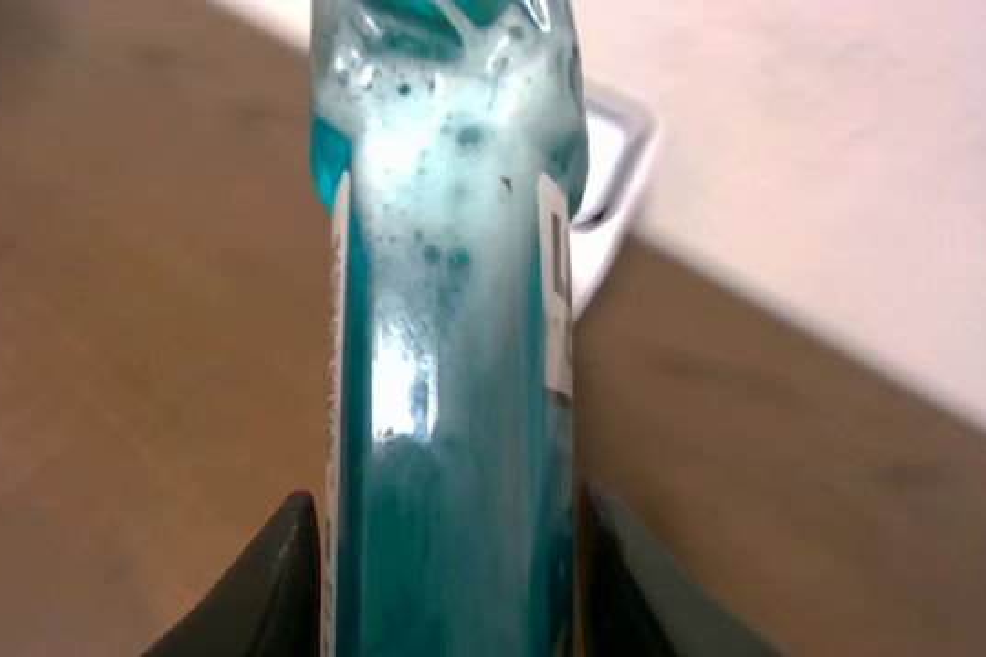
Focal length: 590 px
Query: How distant is the blue mouthwash bottle from the gripper fingertips? Give it in cm. Reply in plain English.
Result: Distance from the fingertips to the blue mouthwash bottle: 6.5 centimeters.
